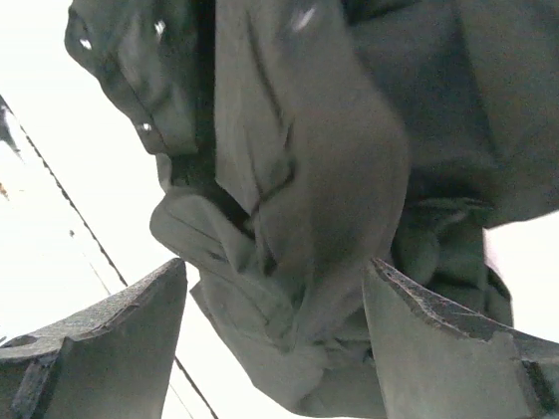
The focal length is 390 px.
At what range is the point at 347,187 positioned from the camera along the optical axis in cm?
16.2

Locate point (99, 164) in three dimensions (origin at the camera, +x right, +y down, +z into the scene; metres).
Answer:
(-0.161, -0.040, 0.346)

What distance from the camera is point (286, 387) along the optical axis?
0.270 meters

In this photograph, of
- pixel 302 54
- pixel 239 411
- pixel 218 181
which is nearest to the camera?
pixel 302 54

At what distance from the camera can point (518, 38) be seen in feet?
0.849

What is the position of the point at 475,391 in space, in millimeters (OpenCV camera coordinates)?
(34, 31, 65)

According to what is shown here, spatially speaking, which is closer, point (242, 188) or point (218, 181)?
point (242, 188)

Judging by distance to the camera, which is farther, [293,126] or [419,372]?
[293,126]

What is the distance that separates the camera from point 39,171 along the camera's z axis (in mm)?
349

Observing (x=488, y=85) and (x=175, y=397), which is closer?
(x=488, y=85)

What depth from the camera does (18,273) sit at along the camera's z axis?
330 millimetres

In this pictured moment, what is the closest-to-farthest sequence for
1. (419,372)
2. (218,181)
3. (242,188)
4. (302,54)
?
(419,372) < (302,54) < (242,188) < (218,181)

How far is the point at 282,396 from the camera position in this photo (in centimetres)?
27.0

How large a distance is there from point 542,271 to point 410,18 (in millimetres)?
224

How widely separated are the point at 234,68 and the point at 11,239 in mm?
290

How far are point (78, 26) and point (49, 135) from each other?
19.7cm

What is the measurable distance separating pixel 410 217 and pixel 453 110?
76 mm

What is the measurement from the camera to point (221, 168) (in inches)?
7.97

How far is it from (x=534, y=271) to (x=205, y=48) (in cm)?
29.9

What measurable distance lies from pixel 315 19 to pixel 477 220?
7.55 inches

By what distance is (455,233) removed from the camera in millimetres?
273

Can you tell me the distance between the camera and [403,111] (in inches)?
9.77

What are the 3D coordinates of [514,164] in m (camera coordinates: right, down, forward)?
(0.164, -0.031, 0.271)
